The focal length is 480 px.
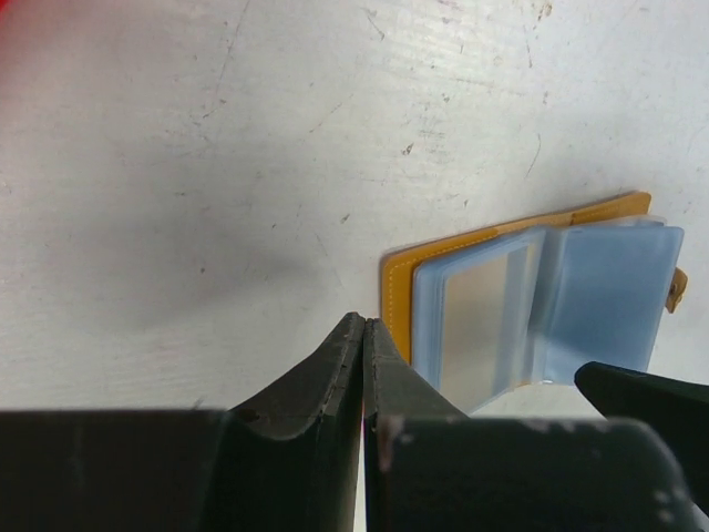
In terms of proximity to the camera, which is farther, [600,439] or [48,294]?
[48,294]

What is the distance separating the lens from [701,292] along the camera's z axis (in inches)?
12.91

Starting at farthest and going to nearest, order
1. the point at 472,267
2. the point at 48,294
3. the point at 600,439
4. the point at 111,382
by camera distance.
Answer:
the point at 472,267
the point at 111,382
the point at 48,294
the point at 600,439

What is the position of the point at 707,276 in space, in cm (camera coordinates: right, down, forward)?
(24.9, 0.7, 32.2)

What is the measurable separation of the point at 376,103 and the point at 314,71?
0.024 meters

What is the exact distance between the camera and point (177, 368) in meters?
0.172

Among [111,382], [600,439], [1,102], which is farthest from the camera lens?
[111,382]

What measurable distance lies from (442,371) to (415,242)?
0.222ft

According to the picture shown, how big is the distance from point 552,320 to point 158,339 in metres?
0.185

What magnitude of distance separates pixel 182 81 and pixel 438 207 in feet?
0.339

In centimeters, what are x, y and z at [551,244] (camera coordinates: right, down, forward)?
(9.4, -1.0, 22.4)

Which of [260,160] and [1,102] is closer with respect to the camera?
[1,102]

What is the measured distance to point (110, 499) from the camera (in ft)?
0.099

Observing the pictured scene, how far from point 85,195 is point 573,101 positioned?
0.187 meters

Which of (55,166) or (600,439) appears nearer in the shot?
(600,439)

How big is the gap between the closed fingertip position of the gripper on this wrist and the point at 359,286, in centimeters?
4.4

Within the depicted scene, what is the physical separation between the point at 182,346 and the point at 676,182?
0.267 metres

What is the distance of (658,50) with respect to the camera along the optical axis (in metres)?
0.209

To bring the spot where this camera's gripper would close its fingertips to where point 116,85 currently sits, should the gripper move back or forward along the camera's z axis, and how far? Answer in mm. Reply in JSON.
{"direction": "back", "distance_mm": 20}

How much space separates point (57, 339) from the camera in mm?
150

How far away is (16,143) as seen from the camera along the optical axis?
4.93 inches

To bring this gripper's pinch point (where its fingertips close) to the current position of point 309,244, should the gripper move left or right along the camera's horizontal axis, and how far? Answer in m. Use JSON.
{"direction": "left", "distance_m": 0.019}

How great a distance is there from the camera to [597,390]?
0.197 meters

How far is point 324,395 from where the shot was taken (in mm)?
84

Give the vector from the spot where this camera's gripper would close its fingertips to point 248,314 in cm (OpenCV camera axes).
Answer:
(-4.1, -0.1, 2.6)

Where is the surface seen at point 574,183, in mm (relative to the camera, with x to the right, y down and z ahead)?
(105, -39, 222)

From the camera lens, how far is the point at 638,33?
200mm
